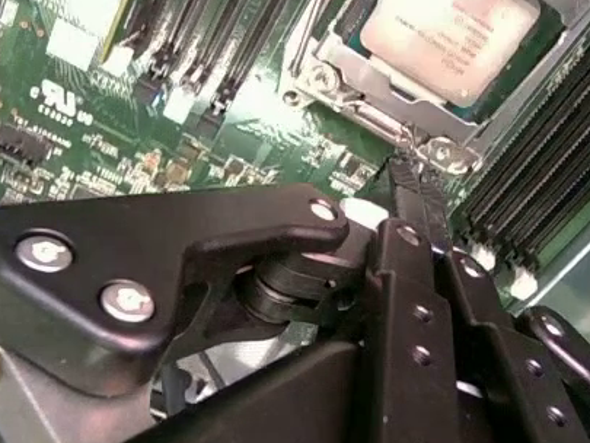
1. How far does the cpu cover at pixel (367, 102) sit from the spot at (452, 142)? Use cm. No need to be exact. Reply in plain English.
The spot at (452, 142) and the cpu cover at pixel (367, 102) sit about 3 centimeters from each other.
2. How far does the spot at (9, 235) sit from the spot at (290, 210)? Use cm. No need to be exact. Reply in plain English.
The spot at (290, 210) and the spot at (9, 235) sit about 5 centimeters from each other.
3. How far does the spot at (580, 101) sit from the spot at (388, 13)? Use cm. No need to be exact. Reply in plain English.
The spot at (388, 13) and the spot at (580, 101) sit about 7 centimeters from each other.
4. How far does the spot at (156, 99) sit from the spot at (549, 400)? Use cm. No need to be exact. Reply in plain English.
The spot at (549, 400) and the spot at (156, 99) sit about 14 centimeters from each other.
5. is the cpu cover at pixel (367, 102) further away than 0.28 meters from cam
no
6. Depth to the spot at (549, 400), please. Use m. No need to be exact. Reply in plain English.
The spot at (549, 400) appears at a camera distance of 0.08 meters.
